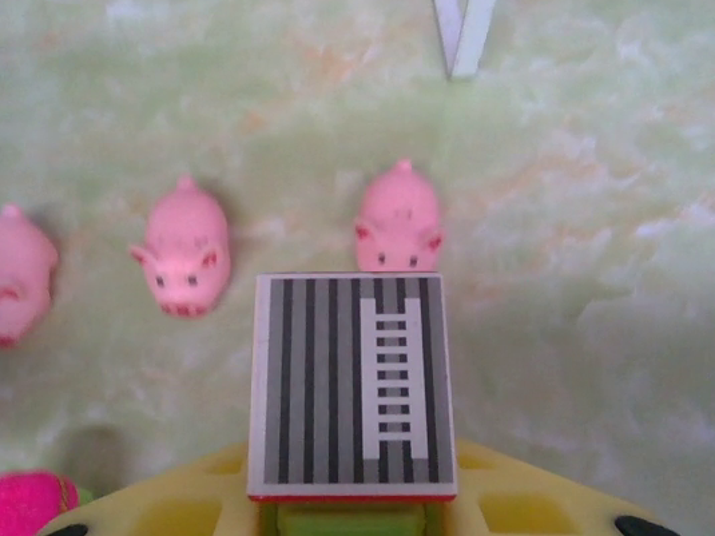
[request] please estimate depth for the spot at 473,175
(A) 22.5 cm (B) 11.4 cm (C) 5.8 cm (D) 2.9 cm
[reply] A
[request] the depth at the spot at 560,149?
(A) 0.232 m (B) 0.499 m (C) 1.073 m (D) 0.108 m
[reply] A
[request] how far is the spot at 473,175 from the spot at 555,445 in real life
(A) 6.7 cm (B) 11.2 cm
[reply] B
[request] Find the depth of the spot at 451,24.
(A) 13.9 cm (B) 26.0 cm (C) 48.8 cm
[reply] B
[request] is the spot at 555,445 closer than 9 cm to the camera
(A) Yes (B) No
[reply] B
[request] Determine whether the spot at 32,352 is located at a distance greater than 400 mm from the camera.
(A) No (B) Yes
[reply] A
